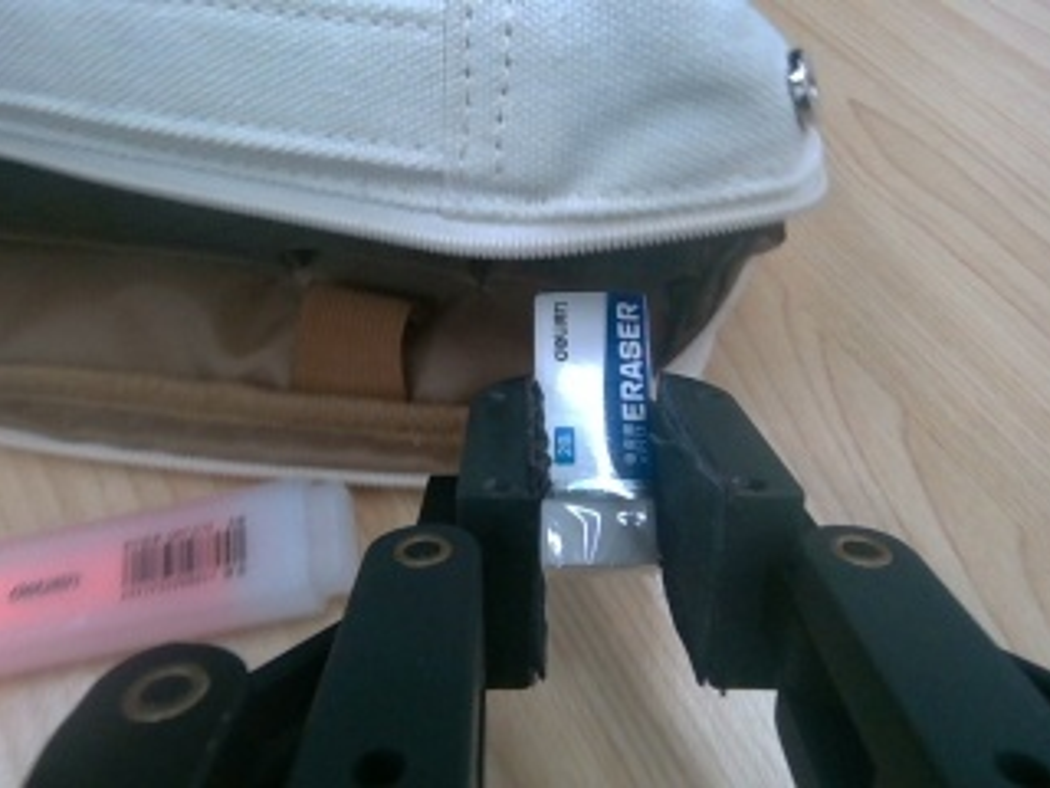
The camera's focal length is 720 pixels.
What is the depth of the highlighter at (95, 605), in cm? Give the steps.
Actual size ≈ 2.3 cm
Opposite edges: (79, 525), (105, 651)
Size in pixels = √((105 - 79)² + (651 - 525)²) = 129 px
Depth = focal length · actual size / size in pixels = 720 · 2.3 / 129 = 12.8 cm
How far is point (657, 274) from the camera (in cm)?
12.8
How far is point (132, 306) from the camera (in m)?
0.160
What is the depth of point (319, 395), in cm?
14.2
